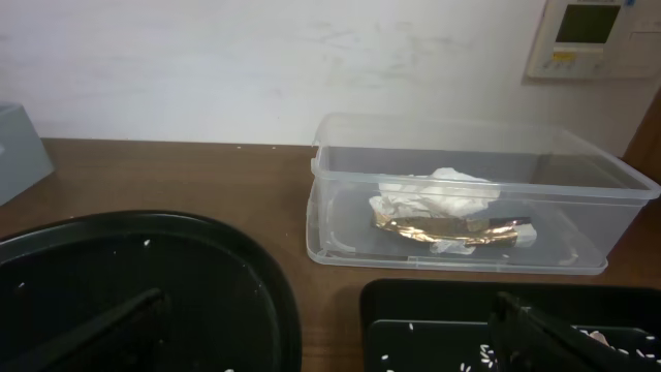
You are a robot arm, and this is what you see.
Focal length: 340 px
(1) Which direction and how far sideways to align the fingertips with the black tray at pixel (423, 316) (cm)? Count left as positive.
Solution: -8.3
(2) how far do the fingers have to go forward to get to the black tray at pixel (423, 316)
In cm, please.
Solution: 14.7
